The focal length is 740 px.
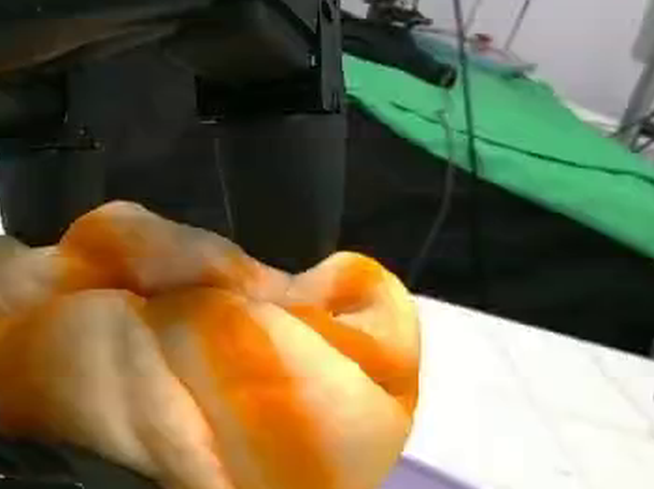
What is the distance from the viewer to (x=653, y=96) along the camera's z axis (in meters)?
1.322

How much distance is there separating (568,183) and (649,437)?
0.318 meters

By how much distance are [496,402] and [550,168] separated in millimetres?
359

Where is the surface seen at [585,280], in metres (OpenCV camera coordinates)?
(0.259, 0.036, 0.785)

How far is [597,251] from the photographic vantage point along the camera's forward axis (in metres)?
0.773

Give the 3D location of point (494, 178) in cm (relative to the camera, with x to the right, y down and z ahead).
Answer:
(16.0, -6.5, 73.7)

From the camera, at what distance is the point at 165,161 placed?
72.8 cm

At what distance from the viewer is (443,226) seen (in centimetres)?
75.3

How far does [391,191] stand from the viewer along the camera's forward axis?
73.5 centimetres

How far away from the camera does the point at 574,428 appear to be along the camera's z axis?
471 millimetres

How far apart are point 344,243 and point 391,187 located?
73 mm

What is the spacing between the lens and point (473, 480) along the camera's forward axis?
0.379 m

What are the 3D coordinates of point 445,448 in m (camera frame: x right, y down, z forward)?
(0.060, 0.106, 0.397)

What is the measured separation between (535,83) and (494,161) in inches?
32.91

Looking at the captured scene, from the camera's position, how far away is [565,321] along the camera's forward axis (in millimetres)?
799

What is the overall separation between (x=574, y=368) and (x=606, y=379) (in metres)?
0.025

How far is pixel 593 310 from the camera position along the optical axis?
0.797 metres
